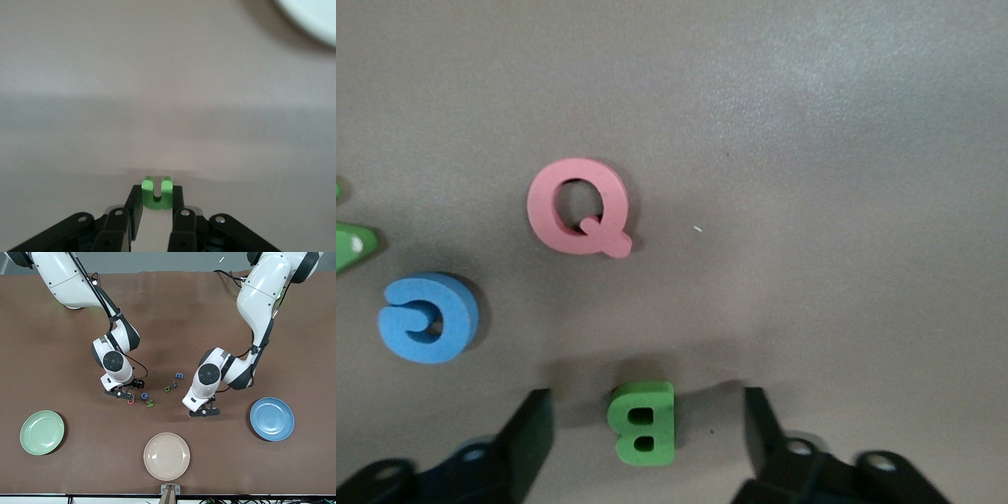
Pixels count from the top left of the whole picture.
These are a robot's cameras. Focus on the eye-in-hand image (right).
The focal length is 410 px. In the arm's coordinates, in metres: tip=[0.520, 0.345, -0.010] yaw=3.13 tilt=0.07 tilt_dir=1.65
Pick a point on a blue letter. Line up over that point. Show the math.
Blue letter: pixel (429, 319)
Where the gripper would land: (648, 401)
Gap right in the picture ≈ -0.074 m
Gap up in the picture ≈ 0.042 m
Picture right, in the arm's axes = (cos(yaw), sin(yaw)) = (cos(3.13), sin(3.13)) = (-1.000, 0.012)
Picture up, in the arm's axes = (-sin(yaw), cos(yaw)) = (-0.012, -1.000)
Move = gap right × picture right + gap up × picture up = -0.074 × (-1.000, 0.012) + 0.042 × (-0.012, -1.000) = (0.073, -0.043) m
New position = tip + move = (0.520, 0.345) + (0.073, -0.043) = (0.593, 0.302) m
Distance to move = √(0.073² + (-0.043)²) = 0.085 m
Already lined up (within 0.02 m)? 0.085 ≥ 0.02, so no
